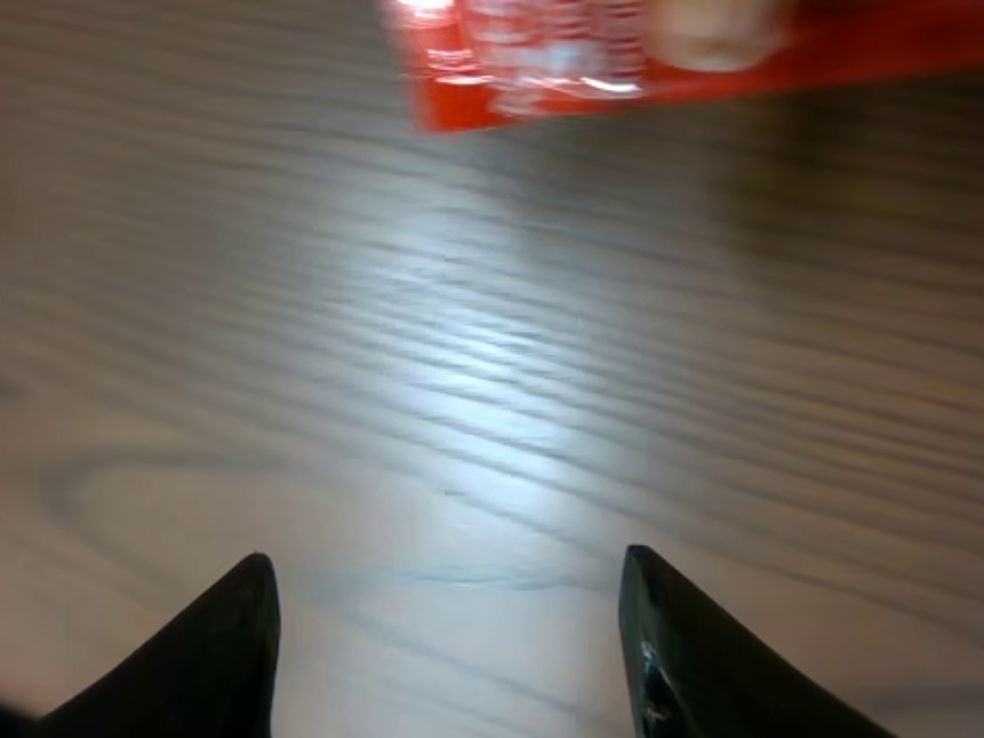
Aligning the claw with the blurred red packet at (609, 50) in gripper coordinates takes 2.7 cm to the right and 7.3 cm up.
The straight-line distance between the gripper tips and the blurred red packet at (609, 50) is 8.9 cm.
